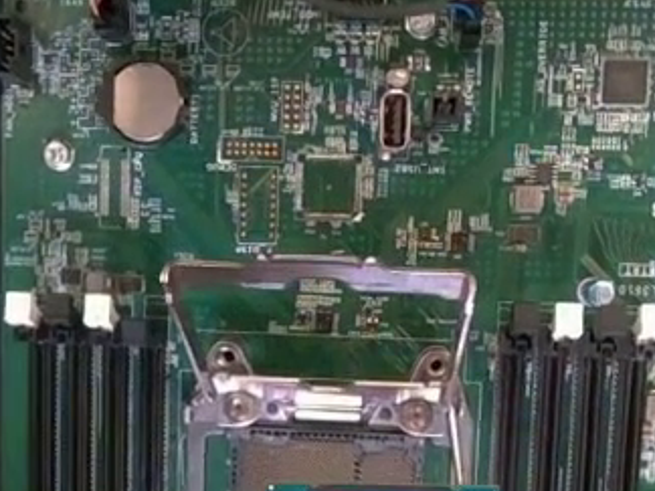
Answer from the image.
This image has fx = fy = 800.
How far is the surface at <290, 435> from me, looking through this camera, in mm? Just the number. 202
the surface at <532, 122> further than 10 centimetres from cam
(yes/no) yes
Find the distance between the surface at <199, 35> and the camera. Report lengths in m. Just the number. 0.213
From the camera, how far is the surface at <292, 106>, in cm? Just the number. 21.1
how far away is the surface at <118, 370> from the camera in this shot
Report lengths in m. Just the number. 0.208
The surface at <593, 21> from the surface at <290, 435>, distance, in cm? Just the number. 13.0
